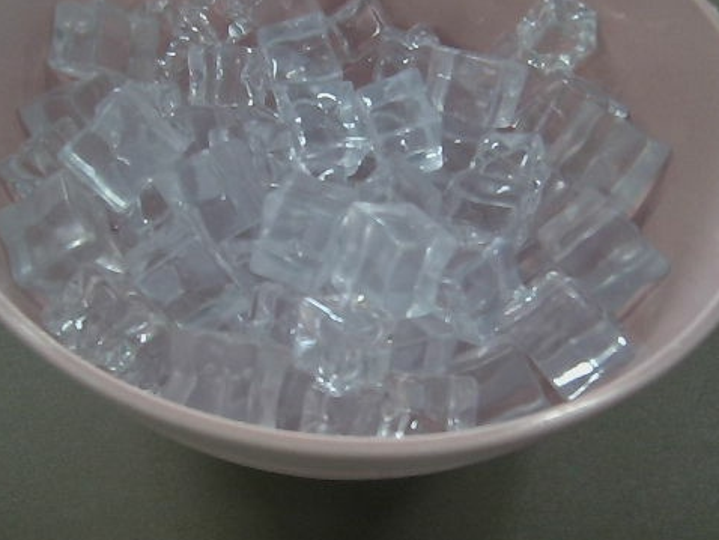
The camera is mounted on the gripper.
| range the surface at <324, 257> to the surface at <18, 280> | 7.5cm. |
| range the surface at <155, 420> to the surface at <263, 193> | 8.9cm. |
| range the surface at <421, 518> to the surface at <11, 292> | 13.3cm. |
| the surface at <18, 280> observed depth | 16.0cm. |
